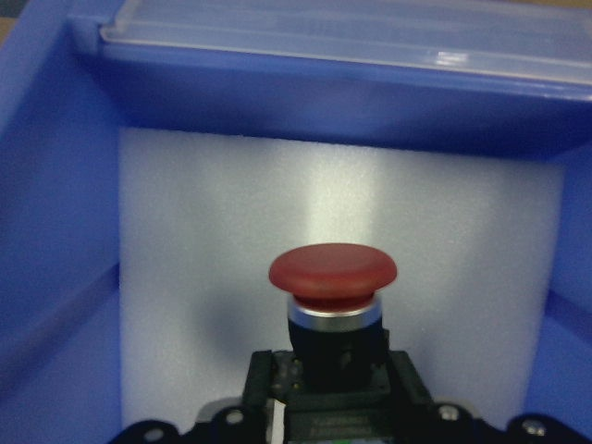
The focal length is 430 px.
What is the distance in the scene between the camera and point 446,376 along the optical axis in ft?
0.608

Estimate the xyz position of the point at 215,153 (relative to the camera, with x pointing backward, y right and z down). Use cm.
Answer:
(-16.3, -3.1, -2.6)

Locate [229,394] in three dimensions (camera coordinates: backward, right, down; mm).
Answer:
(-183, -29, 73)

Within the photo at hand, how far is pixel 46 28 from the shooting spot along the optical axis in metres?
0.113

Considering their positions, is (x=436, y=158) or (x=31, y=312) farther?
(x=436, y=158)

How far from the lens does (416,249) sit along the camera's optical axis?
6.85 inches

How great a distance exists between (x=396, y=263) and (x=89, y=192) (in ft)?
0.381

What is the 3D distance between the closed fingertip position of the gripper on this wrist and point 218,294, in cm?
5.4

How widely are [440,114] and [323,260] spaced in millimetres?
63

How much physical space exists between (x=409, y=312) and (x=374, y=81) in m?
0.097

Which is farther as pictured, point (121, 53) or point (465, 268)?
point (465, 268)

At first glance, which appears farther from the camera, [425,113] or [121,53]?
[425,113]

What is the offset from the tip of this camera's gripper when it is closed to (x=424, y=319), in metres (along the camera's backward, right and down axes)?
(-0.020, 0.041, -0.017)

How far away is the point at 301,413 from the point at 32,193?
0.311 ft

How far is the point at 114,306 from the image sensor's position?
0.167 m

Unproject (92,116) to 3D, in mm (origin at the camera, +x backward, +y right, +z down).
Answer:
(-135, -64, -33)

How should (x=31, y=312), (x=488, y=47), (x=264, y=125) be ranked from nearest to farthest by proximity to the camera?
(x=31, y=312) → (x=488, y=47) → (x=264, y=125)

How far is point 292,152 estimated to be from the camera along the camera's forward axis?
0.540 ft

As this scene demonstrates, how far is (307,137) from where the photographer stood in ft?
0.538

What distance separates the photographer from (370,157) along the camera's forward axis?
0.546 ft

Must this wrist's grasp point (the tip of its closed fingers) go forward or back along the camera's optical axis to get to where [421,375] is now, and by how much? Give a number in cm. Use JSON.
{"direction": "forward", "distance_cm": 2.5}

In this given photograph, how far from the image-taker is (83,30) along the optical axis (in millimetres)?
117

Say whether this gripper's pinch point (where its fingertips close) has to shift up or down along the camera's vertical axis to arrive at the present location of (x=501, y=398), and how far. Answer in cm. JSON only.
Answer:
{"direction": "down", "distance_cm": 2.0}

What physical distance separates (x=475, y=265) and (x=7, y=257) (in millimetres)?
160

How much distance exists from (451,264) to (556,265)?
4.2 centimetres

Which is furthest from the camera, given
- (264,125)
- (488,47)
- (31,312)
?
(264,125)

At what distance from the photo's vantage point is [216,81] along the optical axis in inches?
5.17
